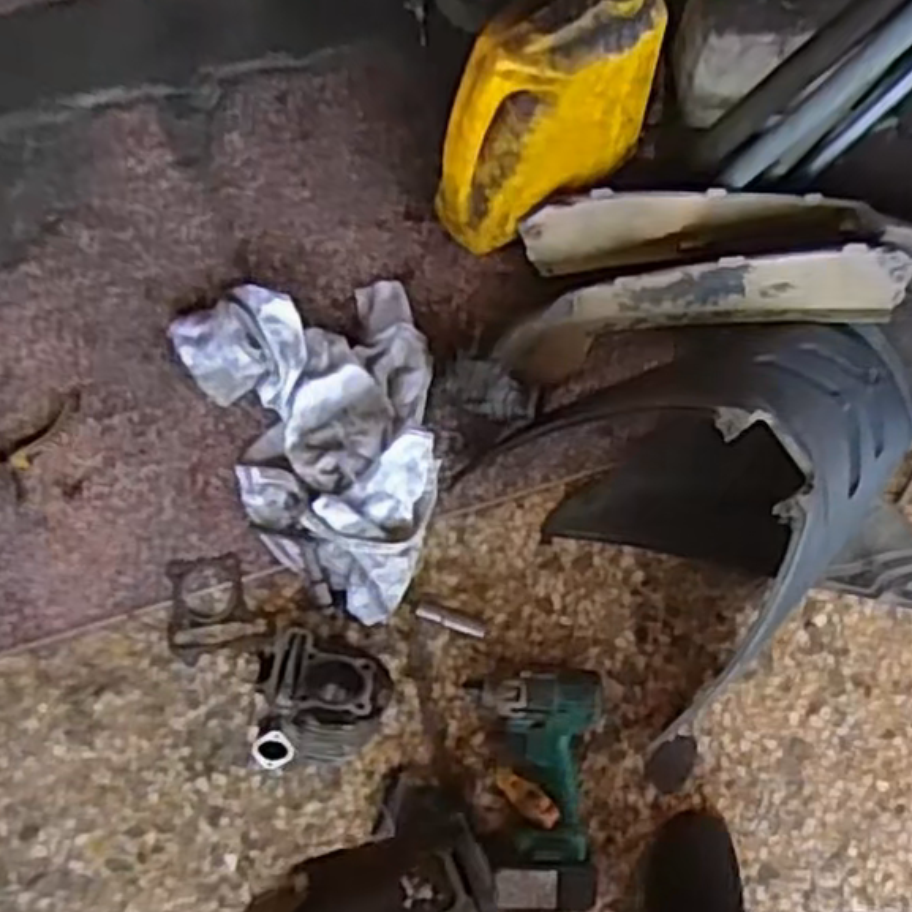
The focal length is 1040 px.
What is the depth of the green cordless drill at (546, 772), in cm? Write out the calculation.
Opposite edges: (534, 667), (534, 911)
Real size ≈ 25.5 cm
Size in the image = 911 - 667 = 244 px
Distance = focal length × real size / size in the image = 1040 × 25.5 / 244 = 108.7 cm
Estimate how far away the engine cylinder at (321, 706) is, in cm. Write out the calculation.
Opposite edges: (293, 624), (293, 766)
Real size ≈ 14.1 cm
Size in the image = 766 - 624 = 142 px
Distance = focal length × real size / size in the image = 1040 × 14.1 / 142 = 103.3 cm
